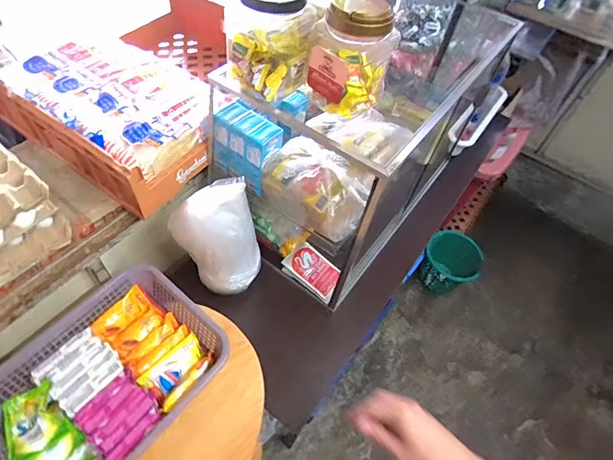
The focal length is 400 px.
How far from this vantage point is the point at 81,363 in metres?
0.647

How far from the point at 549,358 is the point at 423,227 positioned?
2.695ft

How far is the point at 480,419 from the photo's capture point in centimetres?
150.0

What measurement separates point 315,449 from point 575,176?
1793 millimetres

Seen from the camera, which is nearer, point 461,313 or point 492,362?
point 492,362

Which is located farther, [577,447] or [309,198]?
[577,447]

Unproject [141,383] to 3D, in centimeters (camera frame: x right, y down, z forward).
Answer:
(-27.0, 24.9, 64.8)

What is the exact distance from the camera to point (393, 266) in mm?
1690

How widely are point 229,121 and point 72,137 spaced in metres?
0.278

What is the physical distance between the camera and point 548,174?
6.729 feet

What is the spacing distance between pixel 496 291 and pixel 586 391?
0.470 meters

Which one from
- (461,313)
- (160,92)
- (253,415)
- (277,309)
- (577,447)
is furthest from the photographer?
(461,313)

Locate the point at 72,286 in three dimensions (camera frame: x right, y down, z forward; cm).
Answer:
(-48.2, 11.4, 79.9)

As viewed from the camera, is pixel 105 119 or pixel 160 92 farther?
pixel 160 92

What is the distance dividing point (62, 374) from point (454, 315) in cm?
155.4

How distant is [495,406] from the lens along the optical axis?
1.540m

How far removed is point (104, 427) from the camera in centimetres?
60.4

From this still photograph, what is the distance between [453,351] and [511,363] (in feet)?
0.682

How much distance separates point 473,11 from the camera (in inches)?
48.06

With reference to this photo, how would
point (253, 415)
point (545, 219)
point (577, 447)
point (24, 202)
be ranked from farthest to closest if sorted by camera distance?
1. point (545, 219)
2. point (577, 447)
3. point (253, 415)
4. point (24, 202)

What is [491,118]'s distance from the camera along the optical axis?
1.283 metres

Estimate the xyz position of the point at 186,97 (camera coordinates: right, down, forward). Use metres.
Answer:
(-0.235, -0.259, 0.746)

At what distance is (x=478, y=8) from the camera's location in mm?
1194
